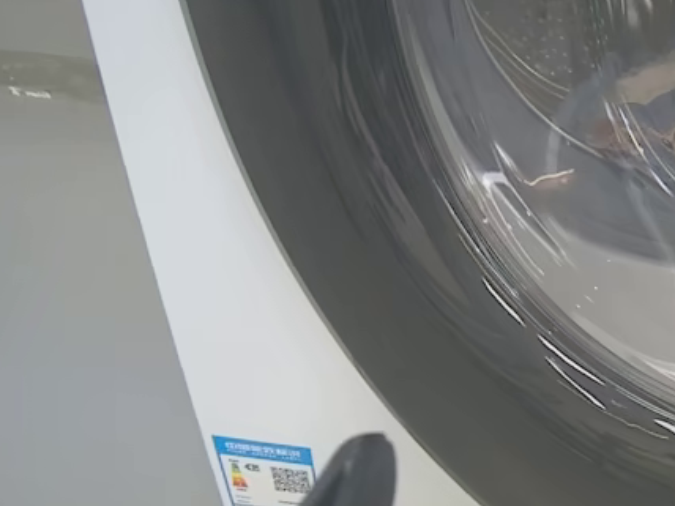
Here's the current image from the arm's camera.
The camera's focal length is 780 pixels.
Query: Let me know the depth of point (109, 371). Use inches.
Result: About 31.1 in.
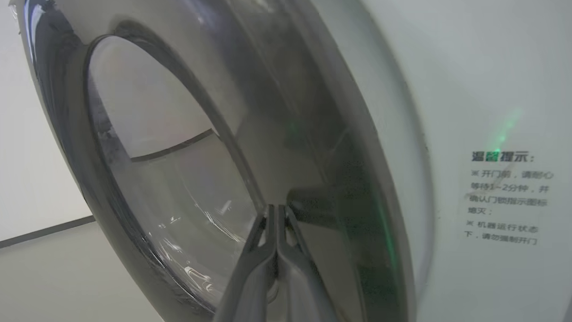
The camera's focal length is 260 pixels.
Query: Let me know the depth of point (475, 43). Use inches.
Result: About 3.6 in.
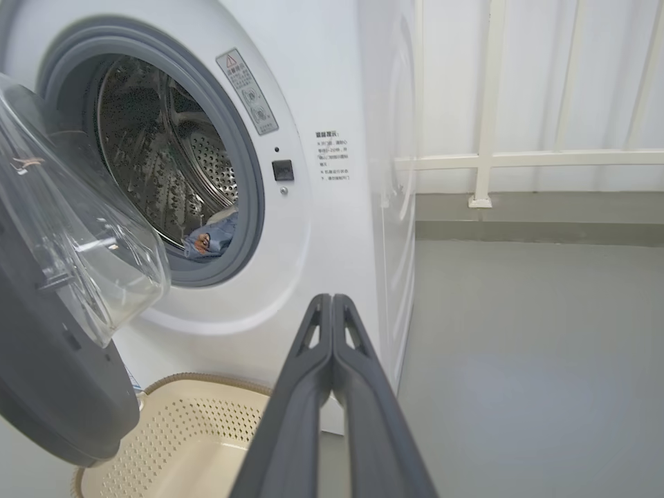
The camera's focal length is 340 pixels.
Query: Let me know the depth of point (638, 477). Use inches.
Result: About 16.8 in.
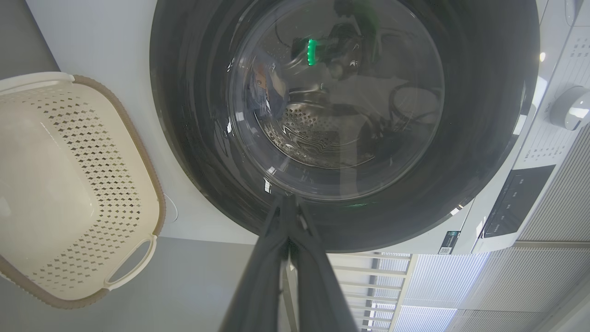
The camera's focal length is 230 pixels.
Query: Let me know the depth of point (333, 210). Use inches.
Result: About 14.3 in.
